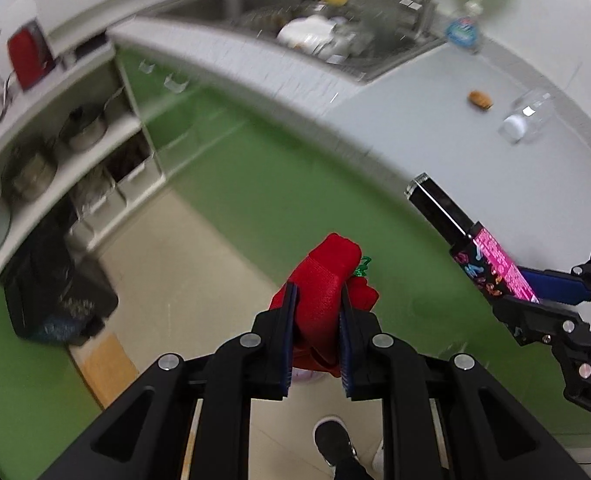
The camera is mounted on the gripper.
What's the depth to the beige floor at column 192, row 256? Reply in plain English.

Around 104.6 cm.

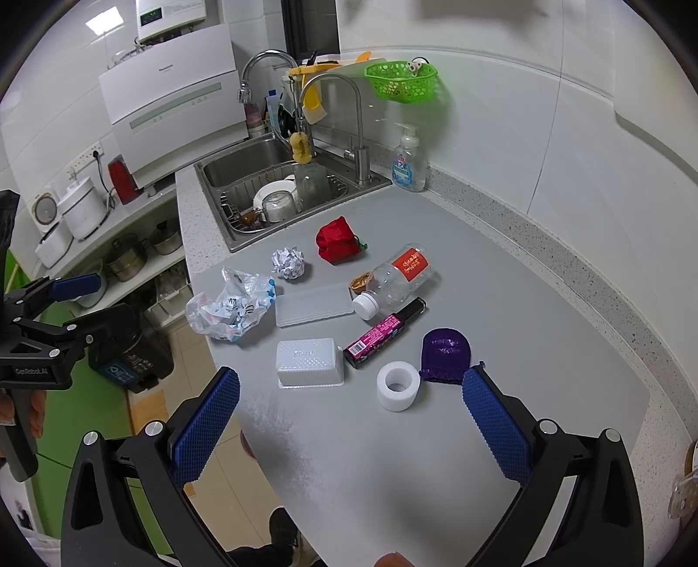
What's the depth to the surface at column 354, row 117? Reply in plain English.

Around 65.0 cm.

